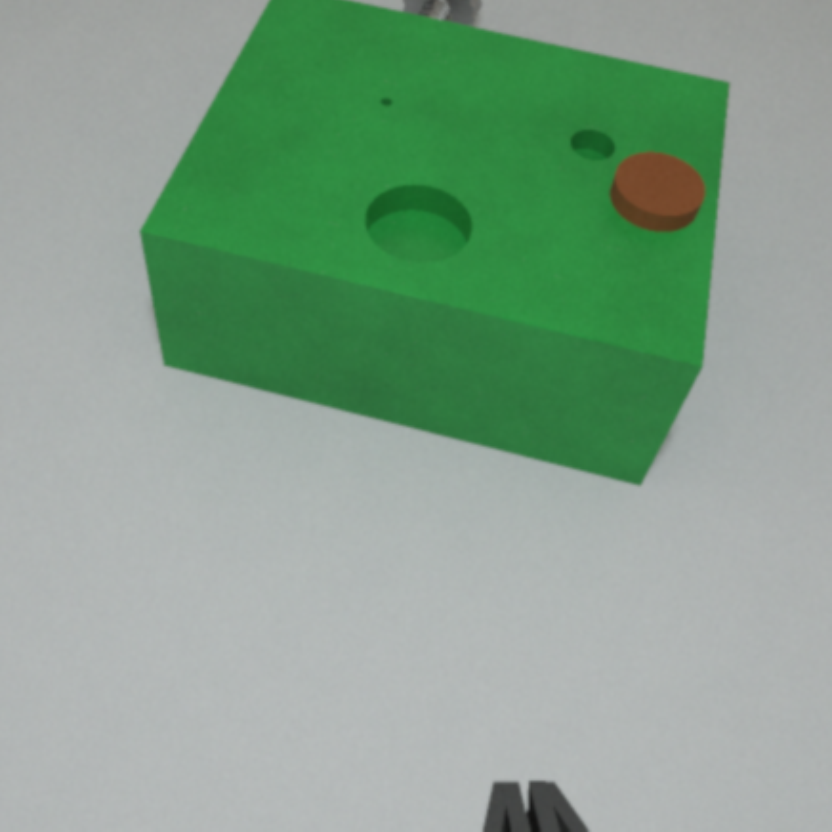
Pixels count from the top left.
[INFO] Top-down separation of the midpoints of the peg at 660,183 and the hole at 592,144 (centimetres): 3.4
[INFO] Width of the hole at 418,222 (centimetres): 3.7
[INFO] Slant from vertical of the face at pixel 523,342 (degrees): 0
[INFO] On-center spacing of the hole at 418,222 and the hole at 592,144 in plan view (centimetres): 8.0
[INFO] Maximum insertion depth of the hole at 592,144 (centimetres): 0.9
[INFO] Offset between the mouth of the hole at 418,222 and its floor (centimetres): 1.3
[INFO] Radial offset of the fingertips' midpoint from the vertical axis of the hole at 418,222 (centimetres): 22.8
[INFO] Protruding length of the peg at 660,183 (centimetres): 0.8
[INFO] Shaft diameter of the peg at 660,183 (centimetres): 3.2
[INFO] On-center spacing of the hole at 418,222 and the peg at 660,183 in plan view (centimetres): 8.7
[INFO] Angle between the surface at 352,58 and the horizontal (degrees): 0
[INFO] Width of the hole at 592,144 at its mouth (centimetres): 1.7
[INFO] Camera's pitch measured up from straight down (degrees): 34
